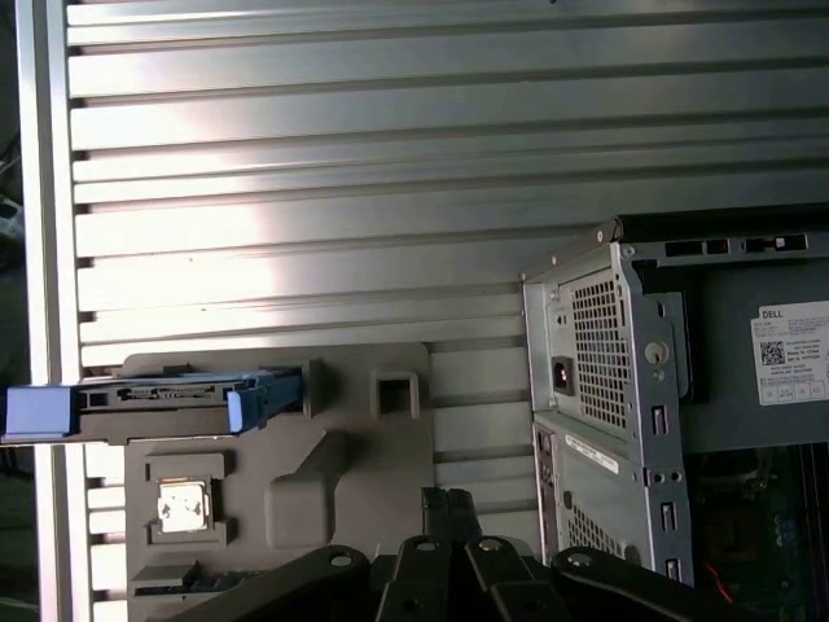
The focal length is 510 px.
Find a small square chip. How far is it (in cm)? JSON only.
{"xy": [183, 507], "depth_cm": 34.6}
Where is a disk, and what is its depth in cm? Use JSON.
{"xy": [170, 401], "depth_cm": 21.6}
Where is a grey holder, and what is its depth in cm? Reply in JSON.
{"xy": [369, 454], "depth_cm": 36.5}
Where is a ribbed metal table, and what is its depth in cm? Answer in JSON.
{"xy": [390, 156], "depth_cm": 37.9}
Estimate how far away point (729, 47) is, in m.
0.390
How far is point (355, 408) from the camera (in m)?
0.366
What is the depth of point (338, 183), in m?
0.378
